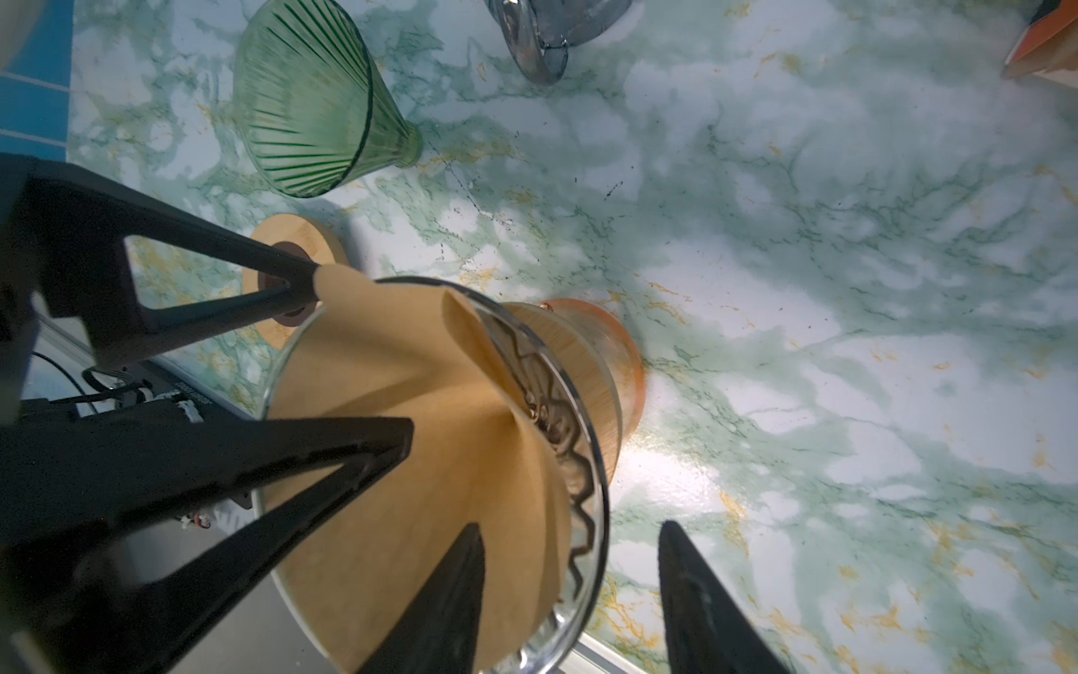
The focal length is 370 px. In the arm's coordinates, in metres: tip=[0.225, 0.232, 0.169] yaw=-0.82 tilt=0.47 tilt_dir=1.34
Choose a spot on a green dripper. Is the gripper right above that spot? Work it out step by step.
Green dripper: at (309, 99)
Going straight down, the gripper lands at: (628, 395)
Offset right in the picture ≈ -0.191 m
Offset up in the picture ≈ 0.170 m
Picture right, in the arm's axes = (cos(yaw), sin(yaw)) = (cos(-0.82), sin(-0.82)) = (0.682, -0.731)
Picture up, in the arm's axes = (-sin(yaw), cos(yaw)) = (0.731, 0.682)
Move = offset right × picture right + offset up × picture up = -0.191 × (0.682, -0.731) + 0.170 × (0.731, 0.682) = (-0.006, 0.256) m
Goal = tip + move = (0.225, 0.232) + (-0.006, 0.256) = (0.219, 0.488) m
Length of the move = √((-0.006)² + 0.256²) = 0.256 m
Lined up (within 0.02 m)? 0.256 ≥ 0.02, so no
